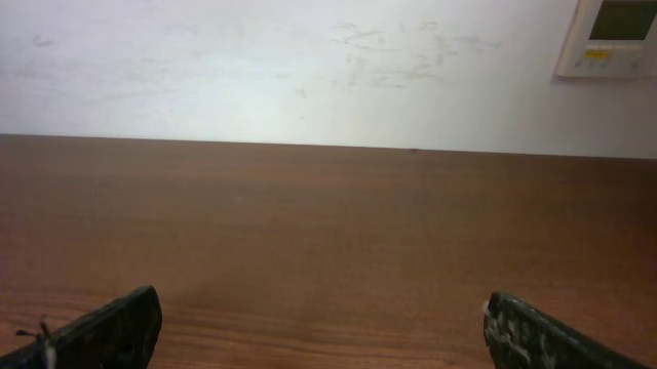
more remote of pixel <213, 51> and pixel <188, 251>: pixel <213, 51>
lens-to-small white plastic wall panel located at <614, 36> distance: 50.7 cm
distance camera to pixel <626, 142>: 59.6 cm
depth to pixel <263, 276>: 34.0 cm
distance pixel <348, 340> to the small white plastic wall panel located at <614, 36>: 60.1 cm
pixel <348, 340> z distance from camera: 27.6 cm
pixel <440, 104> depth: 58.5 cm
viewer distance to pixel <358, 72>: 56.9 cm
